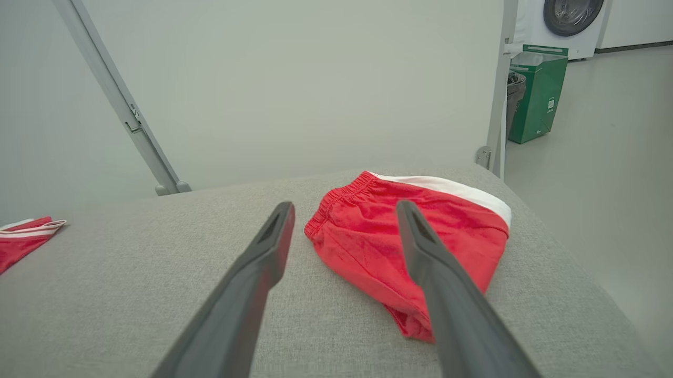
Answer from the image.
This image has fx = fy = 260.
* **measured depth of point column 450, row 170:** 39.2 centimetres
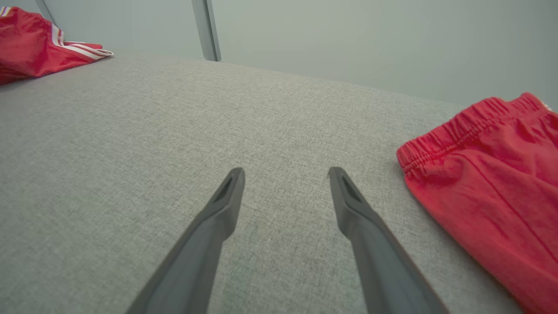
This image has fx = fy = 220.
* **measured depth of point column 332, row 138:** 17.8 centimetres
